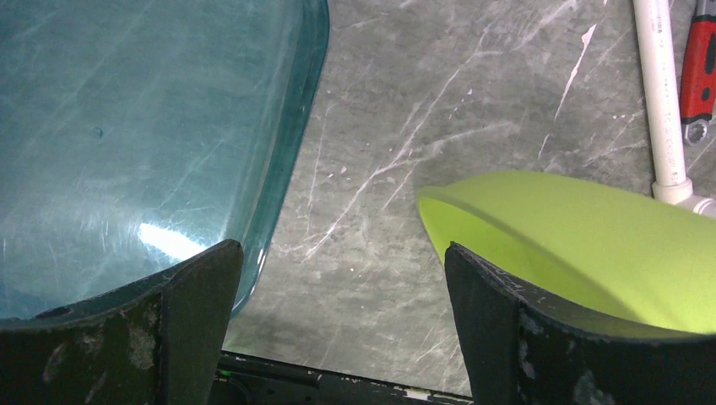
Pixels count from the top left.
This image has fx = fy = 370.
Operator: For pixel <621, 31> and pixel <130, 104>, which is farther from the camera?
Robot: pixel <621, 31>
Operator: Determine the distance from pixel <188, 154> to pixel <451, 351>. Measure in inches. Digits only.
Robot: 13.7
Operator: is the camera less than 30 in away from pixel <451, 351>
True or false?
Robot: True.
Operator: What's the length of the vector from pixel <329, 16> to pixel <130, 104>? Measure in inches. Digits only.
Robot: 7.2
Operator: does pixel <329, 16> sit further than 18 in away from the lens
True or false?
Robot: False.
